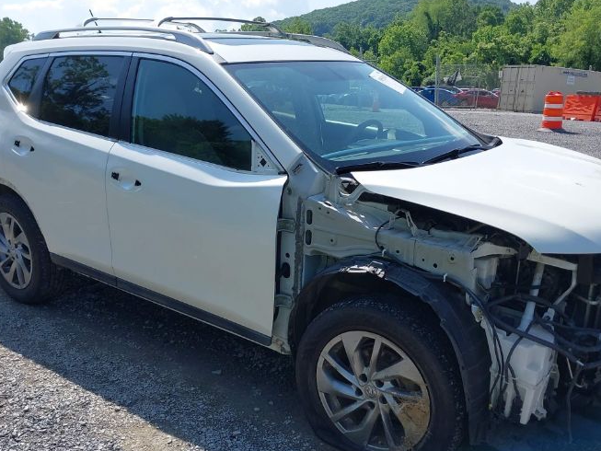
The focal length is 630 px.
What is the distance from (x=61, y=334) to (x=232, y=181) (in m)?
2.07

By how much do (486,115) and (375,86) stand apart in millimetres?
24835

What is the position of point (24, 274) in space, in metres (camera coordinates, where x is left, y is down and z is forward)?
(2.10, 0.38, 4.85)

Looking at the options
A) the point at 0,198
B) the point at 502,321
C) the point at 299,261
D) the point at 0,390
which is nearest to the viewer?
the point at 502,321

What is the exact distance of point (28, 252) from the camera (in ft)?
15.5

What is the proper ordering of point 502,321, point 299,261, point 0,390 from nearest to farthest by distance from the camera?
point 502,321, point 299,261, point 0,390

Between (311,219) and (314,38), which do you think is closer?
(311,219)

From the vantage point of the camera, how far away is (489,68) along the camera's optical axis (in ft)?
139

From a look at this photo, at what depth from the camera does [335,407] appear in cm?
308

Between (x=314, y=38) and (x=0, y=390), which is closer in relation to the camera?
(x=0, y=390)

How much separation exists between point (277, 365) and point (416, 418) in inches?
55.4

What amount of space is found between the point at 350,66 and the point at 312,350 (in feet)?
6.88

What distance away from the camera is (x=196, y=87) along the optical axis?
362cm

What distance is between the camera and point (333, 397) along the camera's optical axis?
10.1ft

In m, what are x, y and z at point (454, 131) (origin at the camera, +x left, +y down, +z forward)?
(-1.00, -0.61, 4.07)

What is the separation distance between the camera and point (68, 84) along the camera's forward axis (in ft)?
14.5

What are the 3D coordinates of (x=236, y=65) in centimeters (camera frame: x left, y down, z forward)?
(36, -91, 362)

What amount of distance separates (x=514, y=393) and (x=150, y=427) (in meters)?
1.93

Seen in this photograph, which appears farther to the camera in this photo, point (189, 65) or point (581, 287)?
point (189, 65)

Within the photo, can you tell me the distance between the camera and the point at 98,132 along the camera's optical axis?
13.4 feet

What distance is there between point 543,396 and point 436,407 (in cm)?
47

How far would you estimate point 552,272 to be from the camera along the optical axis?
9.17 ft

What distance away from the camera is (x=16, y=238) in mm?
4798
